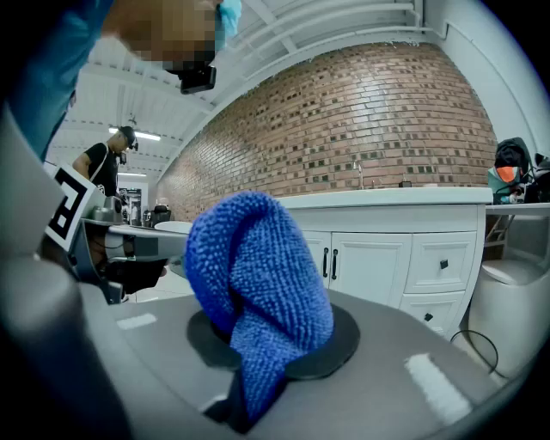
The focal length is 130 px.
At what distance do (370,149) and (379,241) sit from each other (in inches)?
27.78

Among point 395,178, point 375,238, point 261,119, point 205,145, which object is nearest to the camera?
point 375,238

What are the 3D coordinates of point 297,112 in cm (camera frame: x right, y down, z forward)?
(19.1, -96.0, 98.7)

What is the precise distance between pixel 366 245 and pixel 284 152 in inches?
39.11

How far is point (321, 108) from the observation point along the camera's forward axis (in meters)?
0.866

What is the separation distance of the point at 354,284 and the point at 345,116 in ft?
3.642

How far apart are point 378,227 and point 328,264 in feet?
0.757

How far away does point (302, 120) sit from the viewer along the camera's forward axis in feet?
3.175

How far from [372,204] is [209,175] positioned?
206.6 cm

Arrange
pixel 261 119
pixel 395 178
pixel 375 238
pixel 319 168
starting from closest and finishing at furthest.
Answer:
1. pixel 375 238
2. pixel 395 178
3. pixel 319 168
4. pixel 261 119

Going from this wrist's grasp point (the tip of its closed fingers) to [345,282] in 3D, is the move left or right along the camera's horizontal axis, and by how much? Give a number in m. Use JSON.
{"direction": "right", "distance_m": 0.273}

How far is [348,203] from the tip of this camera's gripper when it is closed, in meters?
0.391

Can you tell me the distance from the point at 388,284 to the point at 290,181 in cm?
94.5

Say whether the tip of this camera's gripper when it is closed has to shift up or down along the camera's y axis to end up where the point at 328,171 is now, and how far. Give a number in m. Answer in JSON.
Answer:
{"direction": "up", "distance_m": 0.391}

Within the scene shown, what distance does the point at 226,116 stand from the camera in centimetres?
158.6

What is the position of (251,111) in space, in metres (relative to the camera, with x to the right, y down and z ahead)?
(-0.310, -1.285, 1.300)

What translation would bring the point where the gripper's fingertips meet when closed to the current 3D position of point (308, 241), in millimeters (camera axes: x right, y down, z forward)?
(137, 47, 422)

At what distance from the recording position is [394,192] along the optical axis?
31.6 cm

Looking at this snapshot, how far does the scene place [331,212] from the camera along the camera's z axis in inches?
18.44

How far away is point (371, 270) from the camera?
38.8 centimetres

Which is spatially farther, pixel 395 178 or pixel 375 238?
pixel 395 178

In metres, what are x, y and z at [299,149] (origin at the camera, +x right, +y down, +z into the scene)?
(0.189, -0.563, 1.007)

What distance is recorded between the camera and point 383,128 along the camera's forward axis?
64.1cm

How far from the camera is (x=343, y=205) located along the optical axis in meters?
0.418

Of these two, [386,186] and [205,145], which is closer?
[386,186]

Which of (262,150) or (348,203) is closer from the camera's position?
(348,203)

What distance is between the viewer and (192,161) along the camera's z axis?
2.193 m
